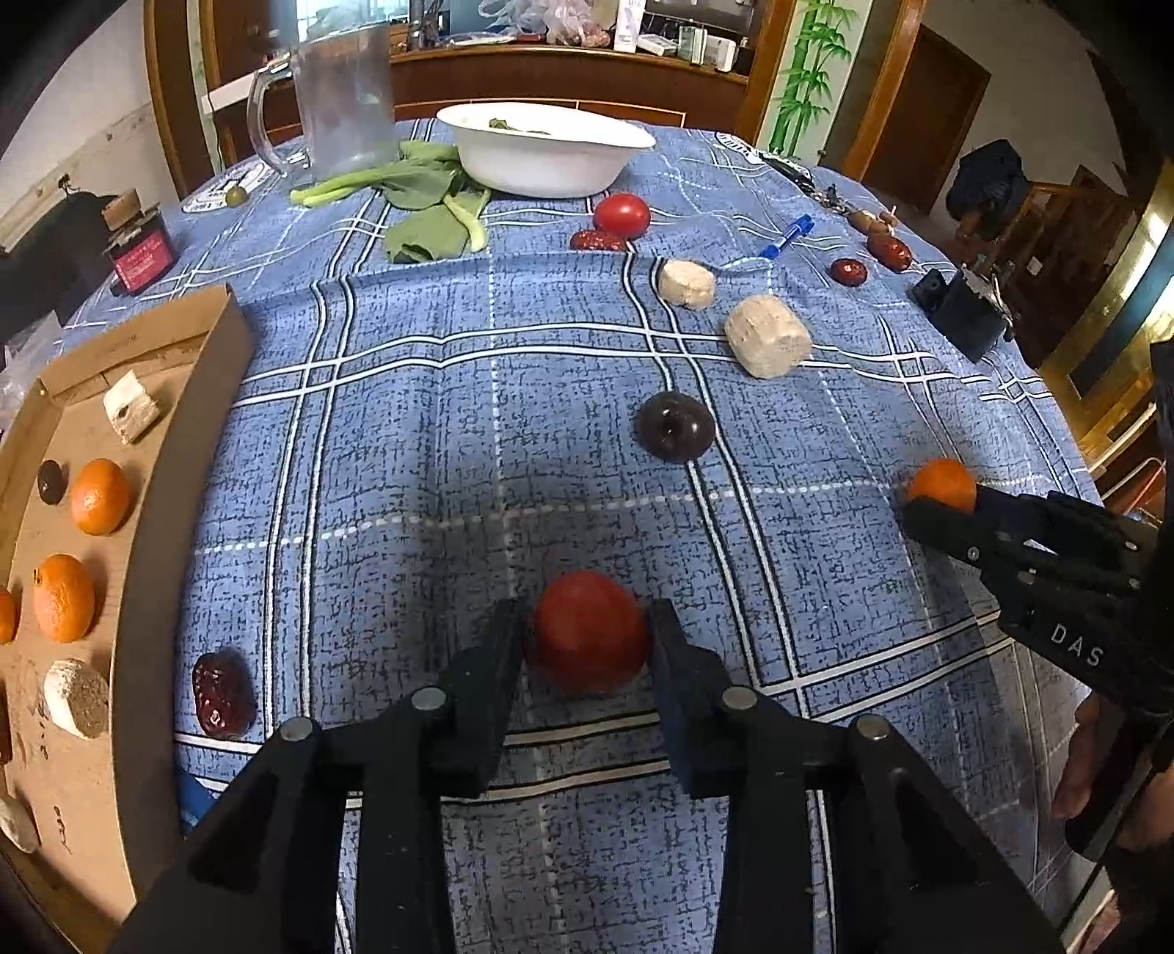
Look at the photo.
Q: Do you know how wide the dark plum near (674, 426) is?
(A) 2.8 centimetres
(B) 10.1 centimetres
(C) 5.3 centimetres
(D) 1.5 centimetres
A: A
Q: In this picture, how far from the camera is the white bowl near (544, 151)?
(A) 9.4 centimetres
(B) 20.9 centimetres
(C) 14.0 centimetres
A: B
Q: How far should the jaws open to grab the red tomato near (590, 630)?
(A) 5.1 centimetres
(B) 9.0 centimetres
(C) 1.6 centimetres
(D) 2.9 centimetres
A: D
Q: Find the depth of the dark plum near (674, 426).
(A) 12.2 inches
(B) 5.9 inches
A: B
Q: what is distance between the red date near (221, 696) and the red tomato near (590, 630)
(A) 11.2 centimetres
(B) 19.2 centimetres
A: A
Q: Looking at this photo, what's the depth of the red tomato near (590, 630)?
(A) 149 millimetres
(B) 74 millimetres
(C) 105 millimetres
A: C
